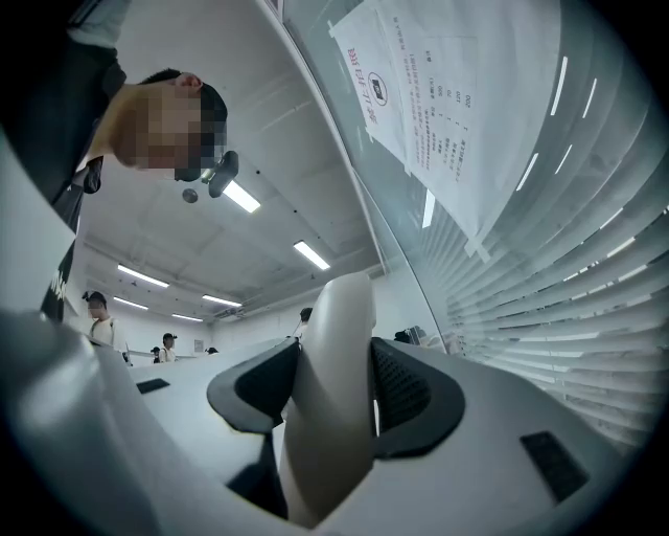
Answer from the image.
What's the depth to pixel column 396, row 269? Approx. 132.8 centimeters.
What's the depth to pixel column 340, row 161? Approx. 218.4 centimeters.
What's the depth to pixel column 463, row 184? Approx. 15.3 centimeters.
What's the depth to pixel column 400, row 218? Approx. 58.0 centimeters.
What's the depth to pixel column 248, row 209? Approx. 174.0 centimeters.
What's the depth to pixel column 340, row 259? Approx. 393.7 centimeters.
